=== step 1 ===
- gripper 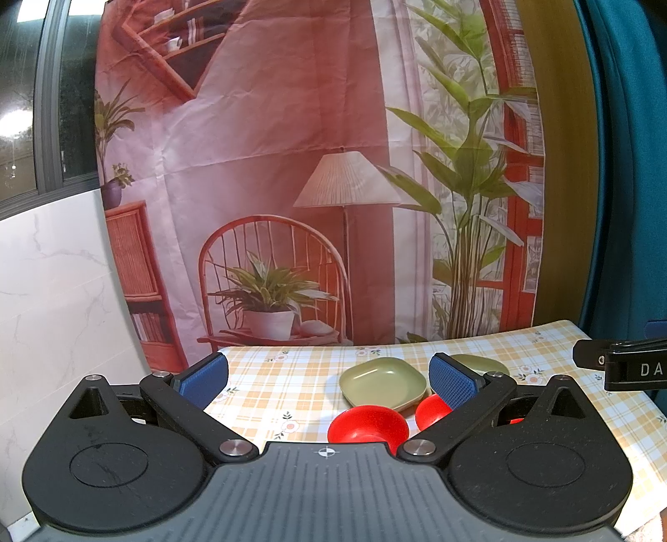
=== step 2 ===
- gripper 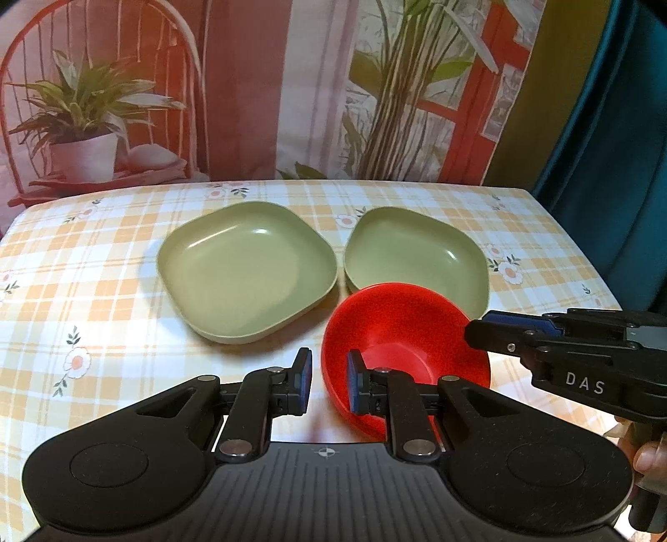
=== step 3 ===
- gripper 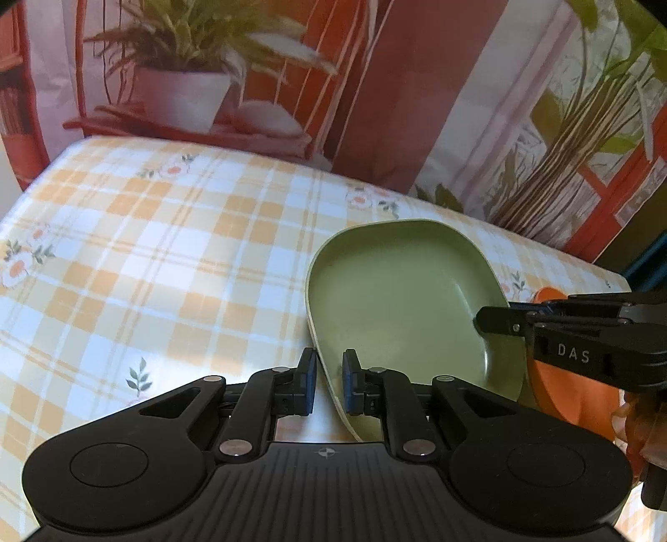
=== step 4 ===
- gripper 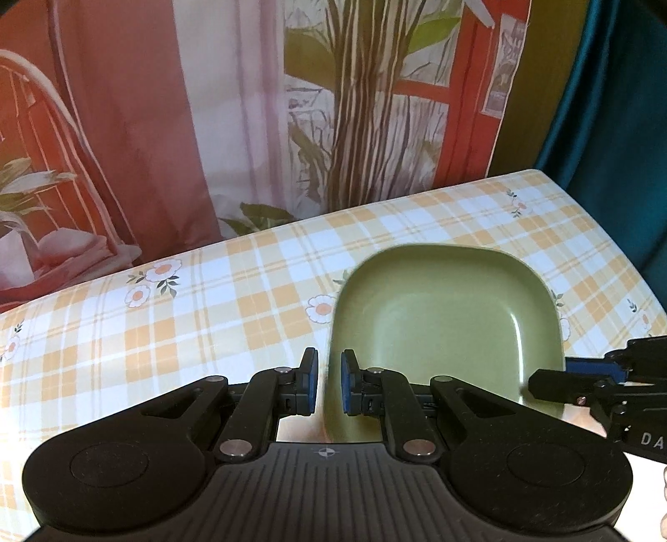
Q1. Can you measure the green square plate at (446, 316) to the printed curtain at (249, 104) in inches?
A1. Around 9.7 inches.

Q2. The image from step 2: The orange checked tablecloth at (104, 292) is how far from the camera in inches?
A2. Around 9.2 inches.

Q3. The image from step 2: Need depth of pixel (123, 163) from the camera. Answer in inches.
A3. Around 15.0 inches.

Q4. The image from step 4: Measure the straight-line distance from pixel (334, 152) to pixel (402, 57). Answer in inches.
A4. Around 5.1 inches.

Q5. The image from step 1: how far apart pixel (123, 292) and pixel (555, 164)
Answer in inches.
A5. Around 49.4 inches.

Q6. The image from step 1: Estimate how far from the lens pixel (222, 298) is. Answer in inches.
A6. Around 30.7 inches.

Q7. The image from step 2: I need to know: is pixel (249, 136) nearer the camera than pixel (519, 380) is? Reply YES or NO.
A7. NO.

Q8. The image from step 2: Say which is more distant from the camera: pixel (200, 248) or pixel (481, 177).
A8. Pixel (481, 177).

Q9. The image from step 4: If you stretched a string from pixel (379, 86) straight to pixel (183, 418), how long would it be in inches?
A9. Around 12.6 inches.

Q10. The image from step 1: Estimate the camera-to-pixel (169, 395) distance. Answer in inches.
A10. Around 3.1 inches.

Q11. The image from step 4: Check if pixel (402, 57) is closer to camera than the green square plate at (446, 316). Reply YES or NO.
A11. NO.

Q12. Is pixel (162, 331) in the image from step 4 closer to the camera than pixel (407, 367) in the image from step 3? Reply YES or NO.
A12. NO.

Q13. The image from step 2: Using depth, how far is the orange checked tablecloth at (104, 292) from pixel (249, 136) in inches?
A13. Around 11.8 inches.

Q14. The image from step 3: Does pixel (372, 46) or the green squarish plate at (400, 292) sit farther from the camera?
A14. Pixel (372, 46).

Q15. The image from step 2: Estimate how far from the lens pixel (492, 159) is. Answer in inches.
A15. Around 19.4 inches.

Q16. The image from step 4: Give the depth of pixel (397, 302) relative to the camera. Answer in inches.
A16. Around 7.7 inches.

